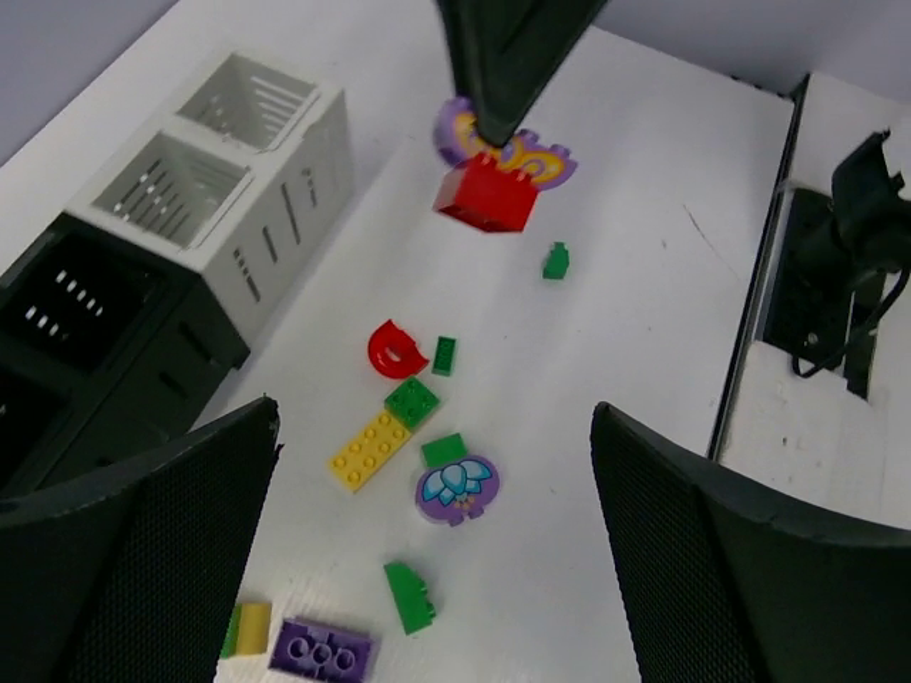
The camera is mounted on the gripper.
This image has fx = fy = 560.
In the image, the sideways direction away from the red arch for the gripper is right.
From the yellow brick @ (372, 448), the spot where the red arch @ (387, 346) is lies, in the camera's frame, 0.9 cm to the right, 8.1 cm up and 3.3 cm forward.
